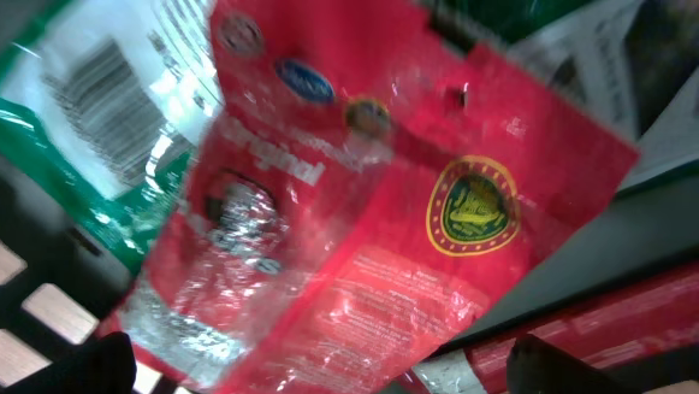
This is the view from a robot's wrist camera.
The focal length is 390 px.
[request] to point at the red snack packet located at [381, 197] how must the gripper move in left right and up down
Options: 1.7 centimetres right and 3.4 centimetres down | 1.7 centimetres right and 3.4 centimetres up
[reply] 1.7 centimetres right and 3.4 centimetres up
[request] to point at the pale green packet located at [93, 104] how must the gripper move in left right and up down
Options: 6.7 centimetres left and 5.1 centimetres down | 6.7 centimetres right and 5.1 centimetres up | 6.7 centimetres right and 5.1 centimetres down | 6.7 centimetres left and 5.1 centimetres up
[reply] 6.7 centimetres left and 5.1 centimetres up
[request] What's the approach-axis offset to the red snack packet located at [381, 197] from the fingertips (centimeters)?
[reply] 1.8 centimetres.
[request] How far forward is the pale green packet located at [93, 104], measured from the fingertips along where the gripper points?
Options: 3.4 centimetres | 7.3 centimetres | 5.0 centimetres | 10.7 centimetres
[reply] 5.0 centimetres
